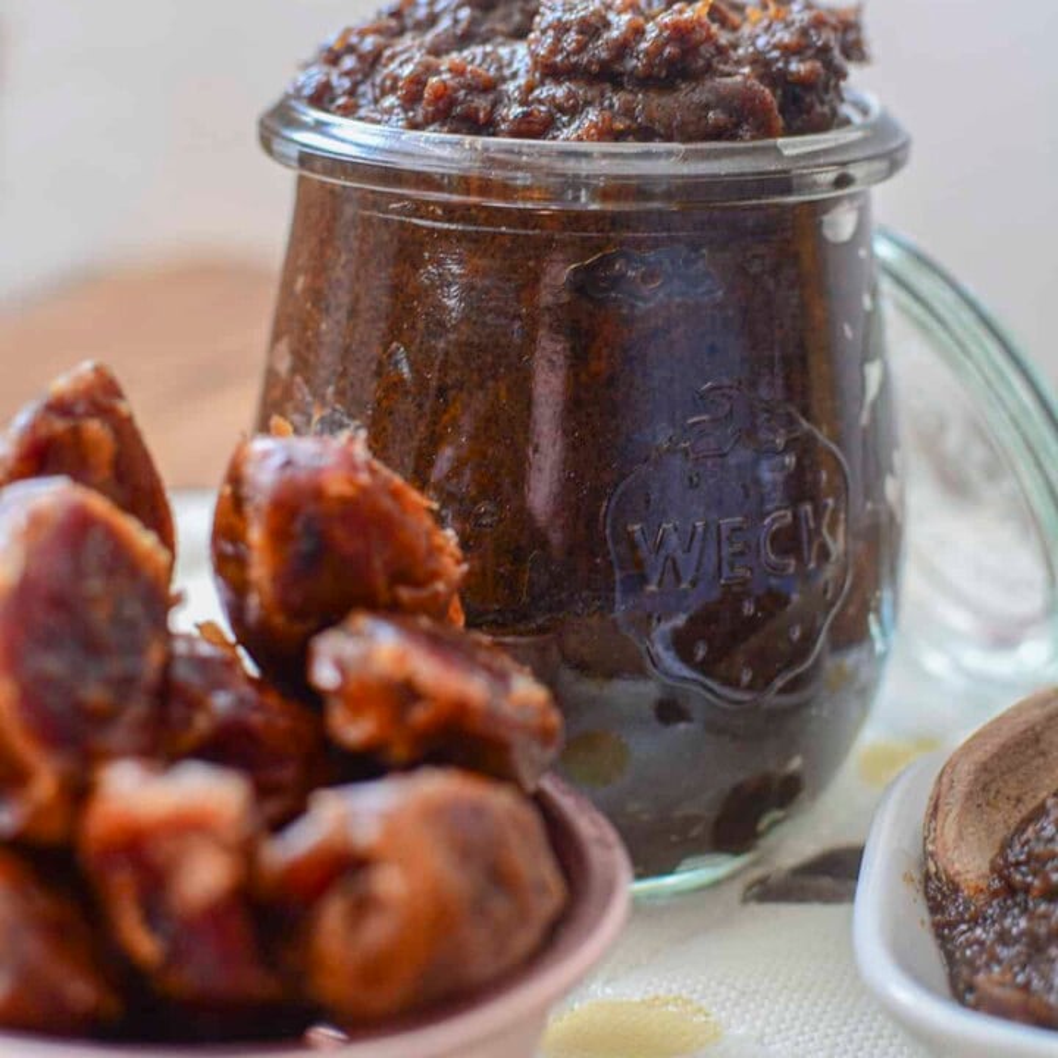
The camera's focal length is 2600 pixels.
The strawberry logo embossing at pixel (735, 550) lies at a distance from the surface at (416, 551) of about 53 mm.
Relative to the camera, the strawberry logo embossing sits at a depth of 293 mm.
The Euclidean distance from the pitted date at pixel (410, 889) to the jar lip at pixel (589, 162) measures 90 mm.
